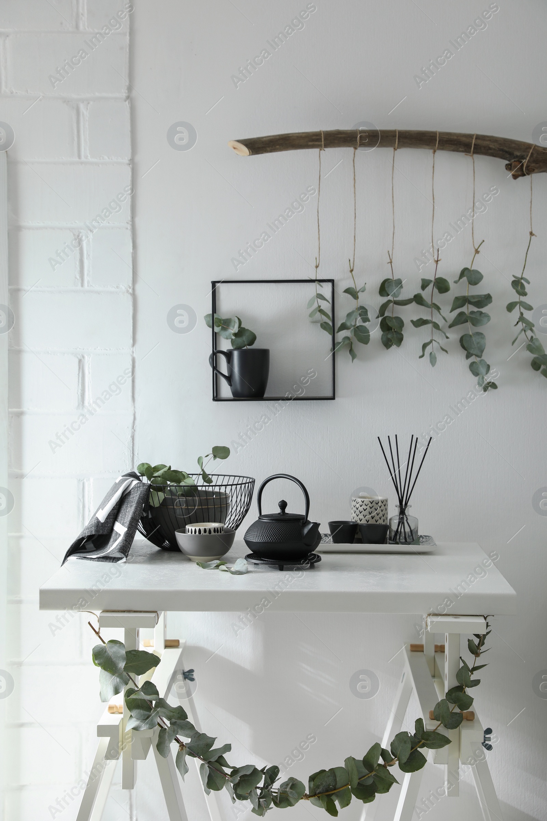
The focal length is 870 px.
From the viewpoint of this photo, the black cast iron teapot is 5.3 feet away.
The white rectangular tray appears at a camera distance of 5.7 feet.
Straight-line distance, the surface at (241, 444) to the black reed diffuser stick at (405, 484): 1.2 feet.
The z-distance from the camera to the black reed diffuser stick at (405, 484) is 6.3 feet.
In this image, the depth of the hanging eucalyptus sprig at (473, 314) is roughly 6.3 feet.
